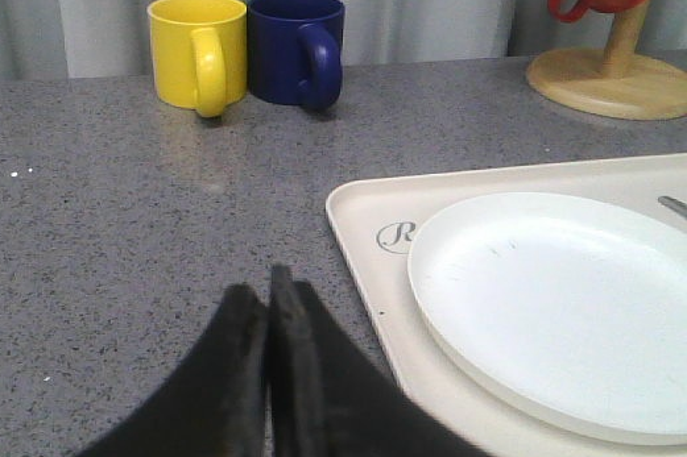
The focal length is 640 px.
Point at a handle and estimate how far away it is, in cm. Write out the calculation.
Location: (319, 90)
Opposite edges: (321, 24), (321, 109)
Apparent size = 109 - 24 = 85 px
True size ≈ 7.2 cm
Depth = focal length · true size / apparent size = 640 · 7.2 / 85 = 54.2 cm
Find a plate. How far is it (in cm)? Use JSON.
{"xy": [553, 294], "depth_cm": 37.1}
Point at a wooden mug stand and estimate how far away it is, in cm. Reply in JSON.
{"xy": [612, 82], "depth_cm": 60.7}
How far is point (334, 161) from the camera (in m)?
0.504
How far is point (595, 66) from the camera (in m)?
0.638
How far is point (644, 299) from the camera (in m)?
0.366
